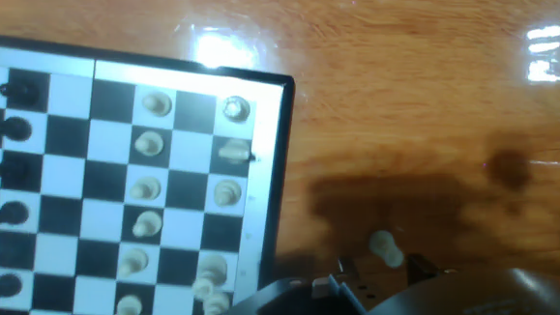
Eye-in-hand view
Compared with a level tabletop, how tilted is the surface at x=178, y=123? 1°.
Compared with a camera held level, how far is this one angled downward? 86°.
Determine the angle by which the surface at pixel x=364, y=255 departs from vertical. 90°.
